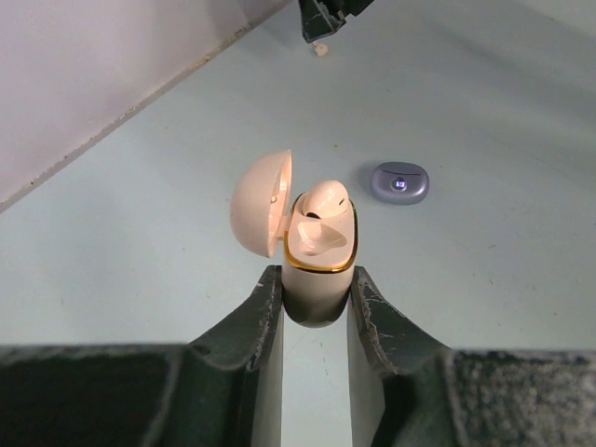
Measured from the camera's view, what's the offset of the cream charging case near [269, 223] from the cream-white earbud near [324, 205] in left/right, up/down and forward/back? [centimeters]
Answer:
1.6 centimetres left, 0.5 centimetres down, 1.0 centimetres back
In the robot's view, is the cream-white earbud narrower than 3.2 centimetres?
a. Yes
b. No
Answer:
a
